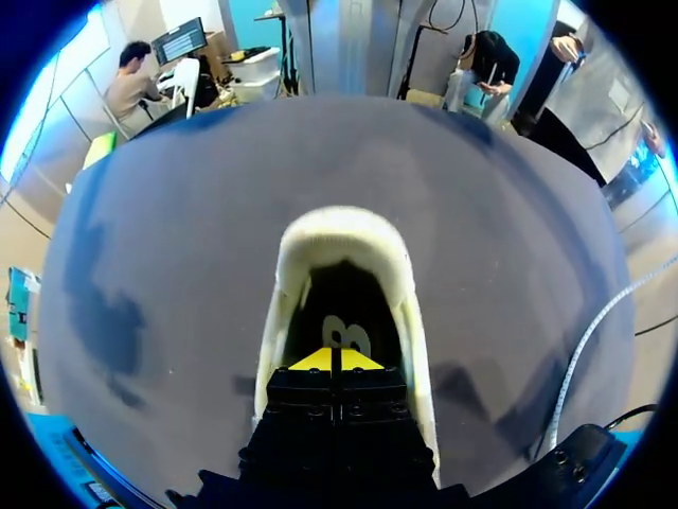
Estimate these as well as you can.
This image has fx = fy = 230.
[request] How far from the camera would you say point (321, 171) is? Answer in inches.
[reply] about 8.9 inches
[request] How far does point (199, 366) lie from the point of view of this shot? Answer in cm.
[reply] about 15.5 centimeters
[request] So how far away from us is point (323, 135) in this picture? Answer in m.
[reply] about 0.248 meters
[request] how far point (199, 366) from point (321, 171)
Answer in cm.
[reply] about 22.7 centimeters
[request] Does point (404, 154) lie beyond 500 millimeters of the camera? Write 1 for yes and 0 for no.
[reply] 0
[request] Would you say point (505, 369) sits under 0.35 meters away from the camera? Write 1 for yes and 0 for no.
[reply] 1
